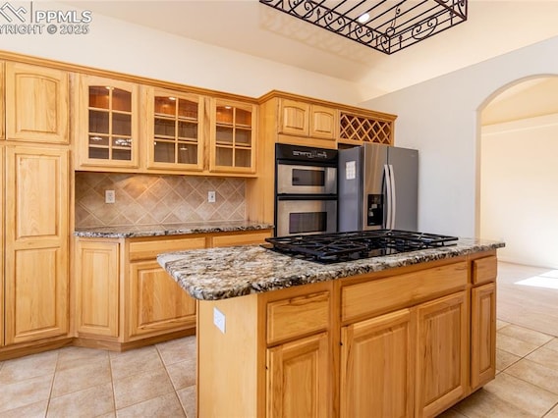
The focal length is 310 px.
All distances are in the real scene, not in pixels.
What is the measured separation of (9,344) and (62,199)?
1117mm

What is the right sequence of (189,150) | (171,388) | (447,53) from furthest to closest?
(447,53)
(189,150)
(171,388)

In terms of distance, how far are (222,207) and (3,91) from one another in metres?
1.98

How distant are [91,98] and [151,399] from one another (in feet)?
7.49

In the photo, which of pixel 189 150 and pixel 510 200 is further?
pixel 510 200

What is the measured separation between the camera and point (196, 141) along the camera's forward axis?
2.93 metres

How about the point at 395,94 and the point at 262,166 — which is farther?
the point at 395,94

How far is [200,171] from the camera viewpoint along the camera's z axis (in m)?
2.96

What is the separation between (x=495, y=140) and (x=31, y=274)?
7.42m

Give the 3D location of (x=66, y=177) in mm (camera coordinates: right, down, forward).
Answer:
(-1644, -247, 2385)

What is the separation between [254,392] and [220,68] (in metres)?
3.25

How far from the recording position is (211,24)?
3.00m

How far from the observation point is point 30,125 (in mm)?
2272

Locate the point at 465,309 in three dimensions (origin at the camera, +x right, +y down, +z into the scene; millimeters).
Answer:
(1036, 560, 1686)

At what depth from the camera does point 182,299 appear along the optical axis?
262 cm

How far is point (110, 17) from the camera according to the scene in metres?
2.83

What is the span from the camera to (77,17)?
2.71m

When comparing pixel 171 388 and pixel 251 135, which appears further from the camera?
pixel 251 135

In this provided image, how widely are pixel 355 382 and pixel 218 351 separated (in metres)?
0.58

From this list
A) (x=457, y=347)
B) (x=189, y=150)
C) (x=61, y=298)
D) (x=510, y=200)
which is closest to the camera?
(x=457, y=347)

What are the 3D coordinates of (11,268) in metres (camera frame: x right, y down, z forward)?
(-1.94, 0.43, 2.24)

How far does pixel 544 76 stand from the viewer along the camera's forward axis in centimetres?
267

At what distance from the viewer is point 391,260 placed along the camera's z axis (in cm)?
131
